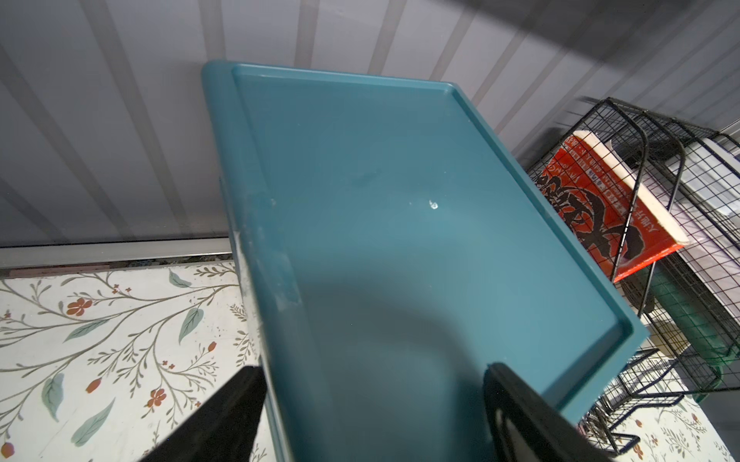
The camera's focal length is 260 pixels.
[INFO] vertical error from the gripper's centerline to the red book, wrist view: up 0.1 cm
[INFO] the red book offset from the gripper tips along pointing direction: 22.4 cm
[INFO] gripper lateral delta to the red book: right 24.6 cm
